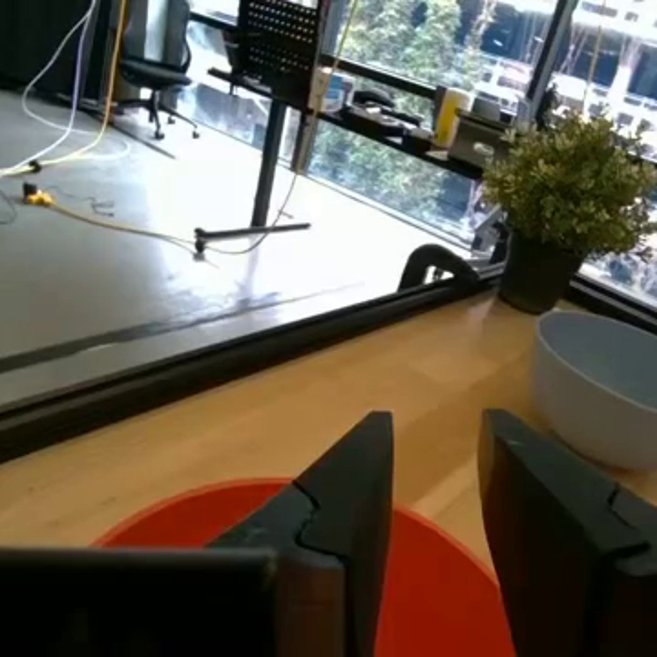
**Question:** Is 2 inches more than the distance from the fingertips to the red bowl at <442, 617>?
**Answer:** No

